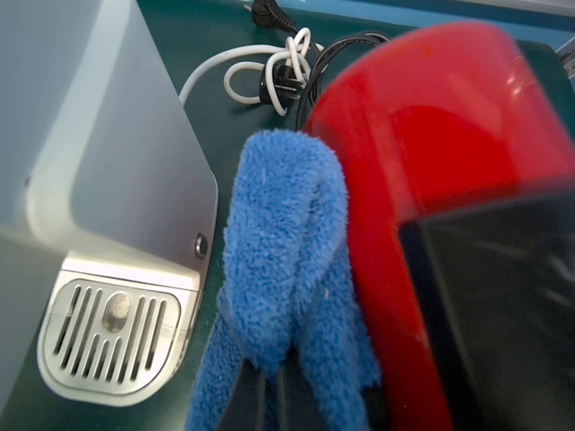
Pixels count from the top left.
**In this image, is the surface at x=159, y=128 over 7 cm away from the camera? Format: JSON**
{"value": true}

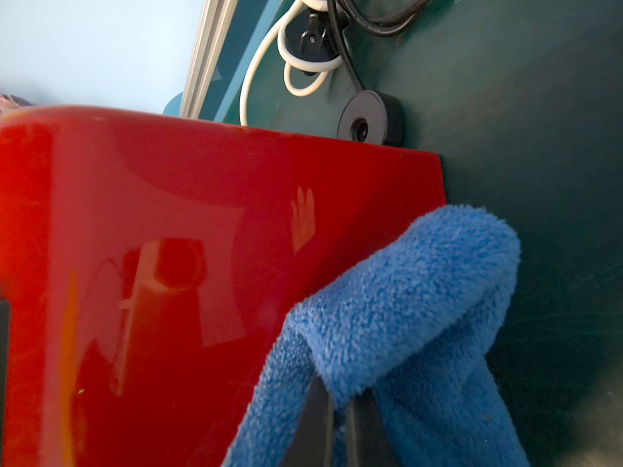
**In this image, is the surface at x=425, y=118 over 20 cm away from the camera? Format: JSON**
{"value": false}

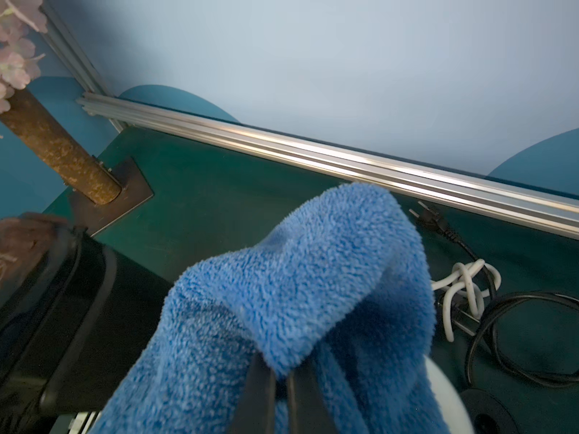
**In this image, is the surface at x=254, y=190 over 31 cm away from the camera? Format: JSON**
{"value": true}

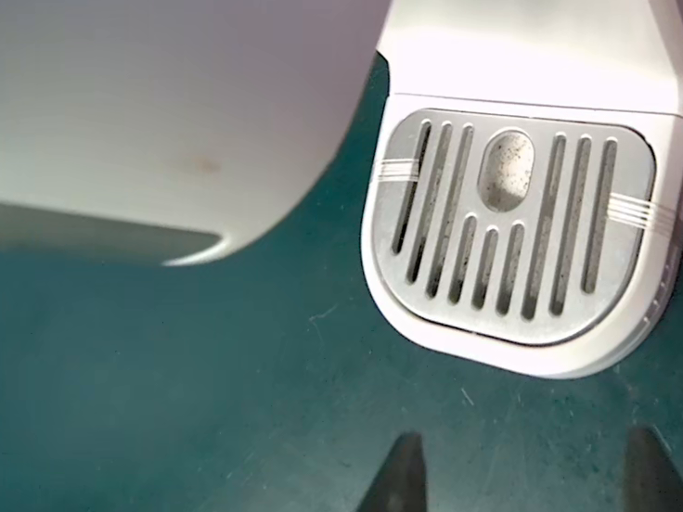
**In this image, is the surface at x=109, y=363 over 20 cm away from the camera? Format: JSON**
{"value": true}

